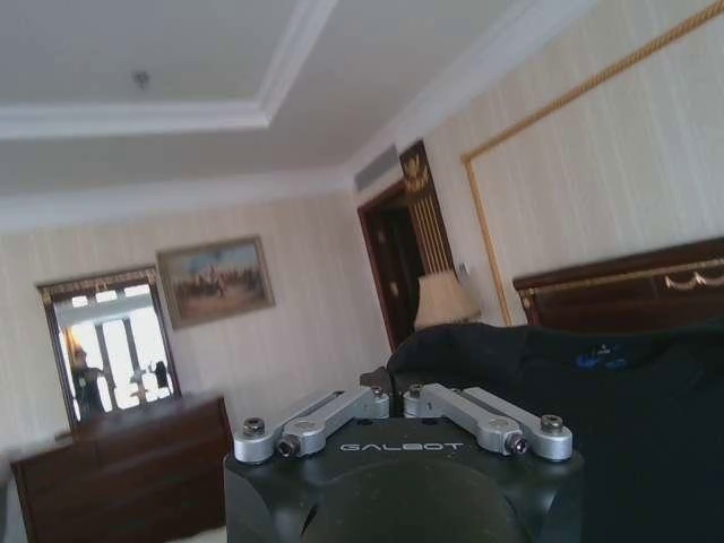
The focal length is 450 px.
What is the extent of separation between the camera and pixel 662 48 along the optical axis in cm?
170.2

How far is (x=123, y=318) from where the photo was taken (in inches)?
123.62

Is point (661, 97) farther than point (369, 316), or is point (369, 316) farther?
point (369, 316)

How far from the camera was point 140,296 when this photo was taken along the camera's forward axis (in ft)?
10.52

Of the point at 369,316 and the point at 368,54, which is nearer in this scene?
the point at 368,54

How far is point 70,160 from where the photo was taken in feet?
8.66

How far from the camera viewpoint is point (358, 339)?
13.015ft

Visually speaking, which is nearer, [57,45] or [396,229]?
[57,45]

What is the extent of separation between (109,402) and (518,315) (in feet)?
9.06

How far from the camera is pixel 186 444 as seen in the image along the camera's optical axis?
2.81m

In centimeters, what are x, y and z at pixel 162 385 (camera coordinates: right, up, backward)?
(-145.4, -77.3, -319.0)

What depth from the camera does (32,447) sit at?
2.83m

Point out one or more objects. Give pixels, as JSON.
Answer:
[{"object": "black fabric", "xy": [566, 407]}]

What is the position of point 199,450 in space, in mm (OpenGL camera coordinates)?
(-1056, -1109, -2841)

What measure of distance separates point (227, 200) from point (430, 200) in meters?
1.66

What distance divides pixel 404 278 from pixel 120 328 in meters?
2.30

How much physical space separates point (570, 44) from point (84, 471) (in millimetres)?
3411

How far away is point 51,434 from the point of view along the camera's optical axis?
2.90 metres
